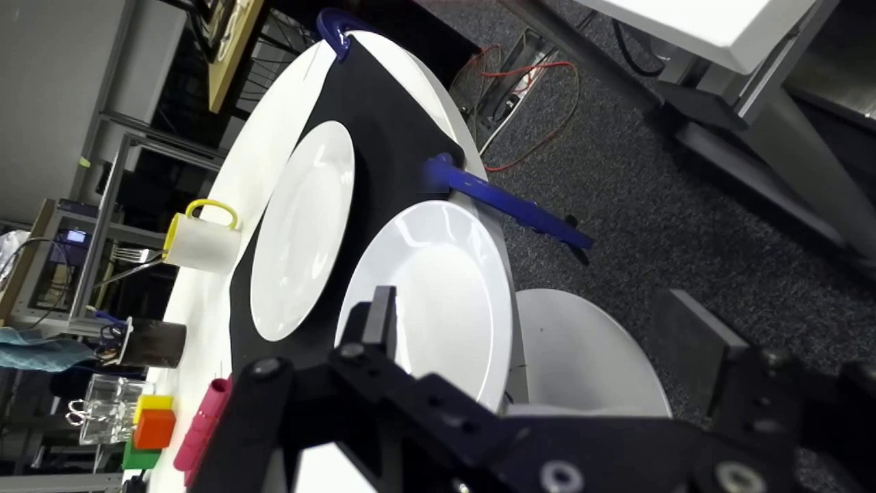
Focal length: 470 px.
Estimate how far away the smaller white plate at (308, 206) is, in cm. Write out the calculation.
Physical size ≈ 23.9 cm
Opposite edges: (268, 340), (335, 121)
Size in the image = √((335 - 268)² + (340 - 121)²) = 229 px
Distance from the camera = focal length × physical size / size in the image = 470 × 23.9 / 229 = 49.1 cm
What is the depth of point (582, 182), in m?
1.176
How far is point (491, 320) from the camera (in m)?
0.266
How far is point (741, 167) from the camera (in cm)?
82.0
